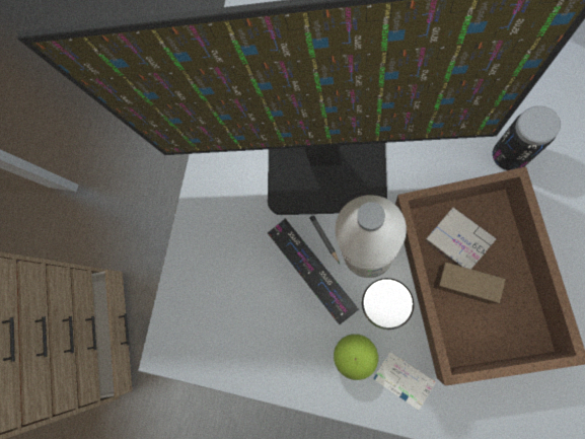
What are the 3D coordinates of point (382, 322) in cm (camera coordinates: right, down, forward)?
(14.8, 17.0, 70.9)

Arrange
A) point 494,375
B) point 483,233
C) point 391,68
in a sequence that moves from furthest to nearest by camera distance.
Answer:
point 483,233 > point 494,375 > point 391,68

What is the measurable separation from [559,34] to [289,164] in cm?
48.4

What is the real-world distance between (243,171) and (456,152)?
0.394m

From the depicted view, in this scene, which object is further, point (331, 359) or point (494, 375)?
point (331, 359)

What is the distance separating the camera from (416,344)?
727 mm

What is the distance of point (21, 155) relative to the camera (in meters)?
2.073

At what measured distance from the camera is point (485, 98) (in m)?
0.536

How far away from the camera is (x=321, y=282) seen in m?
0.737

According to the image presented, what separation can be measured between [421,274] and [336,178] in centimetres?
23.4

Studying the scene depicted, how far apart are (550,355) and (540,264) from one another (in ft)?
0.455

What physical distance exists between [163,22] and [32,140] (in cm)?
204.5

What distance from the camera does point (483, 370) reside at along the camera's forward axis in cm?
63.5

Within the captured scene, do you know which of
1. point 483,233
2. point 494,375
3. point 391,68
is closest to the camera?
point 391,68

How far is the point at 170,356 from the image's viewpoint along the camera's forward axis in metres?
0.789

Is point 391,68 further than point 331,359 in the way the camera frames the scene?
No

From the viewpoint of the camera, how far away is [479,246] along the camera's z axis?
715mm

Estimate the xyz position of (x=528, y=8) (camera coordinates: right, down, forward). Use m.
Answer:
(0.203, -0.181, 0.379)

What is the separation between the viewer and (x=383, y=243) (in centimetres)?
51.1

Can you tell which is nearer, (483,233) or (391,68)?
(391,68)

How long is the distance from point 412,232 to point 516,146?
0.666 feet

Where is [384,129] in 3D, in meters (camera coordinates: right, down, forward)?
(0.132, -0.129, 0.624)

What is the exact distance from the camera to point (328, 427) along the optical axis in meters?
1.601
